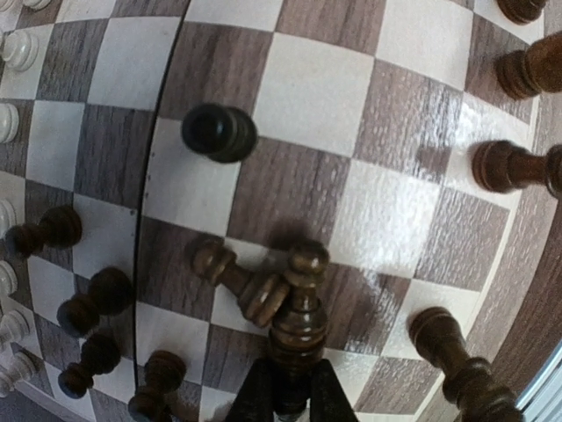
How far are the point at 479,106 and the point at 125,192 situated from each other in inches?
4.50

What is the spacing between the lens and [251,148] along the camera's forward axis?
7.5cm

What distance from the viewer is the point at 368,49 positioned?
73mm

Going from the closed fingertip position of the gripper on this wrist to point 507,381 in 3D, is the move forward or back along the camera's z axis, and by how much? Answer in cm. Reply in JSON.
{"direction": "forward", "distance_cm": 3.3}

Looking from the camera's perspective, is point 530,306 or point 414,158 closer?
point 414,158

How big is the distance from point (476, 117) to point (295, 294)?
0.249 ft

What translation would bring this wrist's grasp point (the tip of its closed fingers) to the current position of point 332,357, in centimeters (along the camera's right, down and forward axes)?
(1.4, -0.6, 0.0)

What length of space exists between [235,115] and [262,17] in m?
0.034

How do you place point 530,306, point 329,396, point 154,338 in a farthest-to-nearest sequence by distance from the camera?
point 530,306 > point 154,338 > point 329,396

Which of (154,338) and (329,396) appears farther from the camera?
(154,338)

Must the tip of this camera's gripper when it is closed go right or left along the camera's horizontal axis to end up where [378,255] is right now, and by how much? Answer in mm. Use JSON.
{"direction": "right", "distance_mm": 25}

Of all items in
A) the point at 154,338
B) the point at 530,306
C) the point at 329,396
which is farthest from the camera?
the point at 530,306

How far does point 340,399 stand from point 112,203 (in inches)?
3.50

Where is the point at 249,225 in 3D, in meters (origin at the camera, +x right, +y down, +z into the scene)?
(-0.011, 0.002, 0.084)

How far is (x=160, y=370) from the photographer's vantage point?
86 mm

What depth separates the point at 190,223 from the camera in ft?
0.277

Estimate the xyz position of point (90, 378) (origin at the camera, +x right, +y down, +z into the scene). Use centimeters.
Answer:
(-7.0, 5.6, 7.8)

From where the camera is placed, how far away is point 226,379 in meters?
0.097

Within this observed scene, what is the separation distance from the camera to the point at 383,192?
8.2 centimetres

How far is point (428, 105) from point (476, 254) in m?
0.051

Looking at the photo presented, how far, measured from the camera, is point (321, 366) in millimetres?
83

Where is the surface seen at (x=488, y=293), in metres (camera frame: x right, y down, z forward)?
(0.072, 0.026, 0.088)

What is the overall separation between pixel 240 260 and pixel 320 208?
28 millimetres

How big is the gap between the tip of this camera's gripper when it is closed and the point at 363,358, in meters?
0.025

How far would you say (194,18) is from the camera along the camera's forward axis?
2.81 inches

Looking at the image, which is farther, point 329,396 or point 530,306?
point 530,306

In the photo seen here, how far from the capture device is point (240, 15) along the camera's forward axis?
0.234ft
